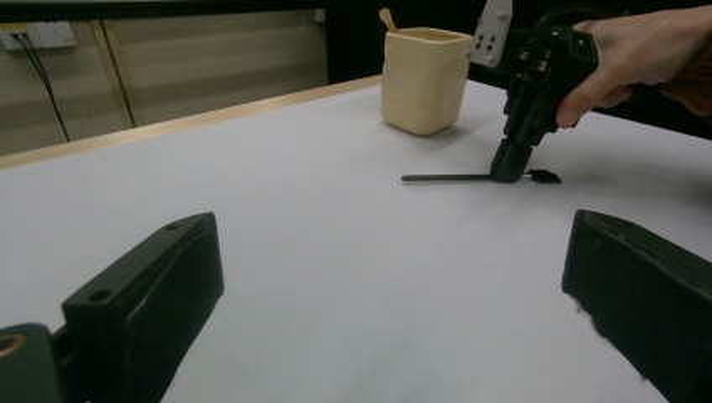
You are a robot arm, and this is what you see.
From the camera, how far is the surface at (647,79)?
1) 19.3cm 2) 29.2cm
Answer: 2
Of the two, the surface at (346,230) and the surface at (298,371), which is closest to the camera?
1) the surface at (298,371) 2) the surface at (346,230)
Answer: 1
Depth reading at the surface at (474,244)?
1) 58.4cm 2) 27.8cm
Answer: 2
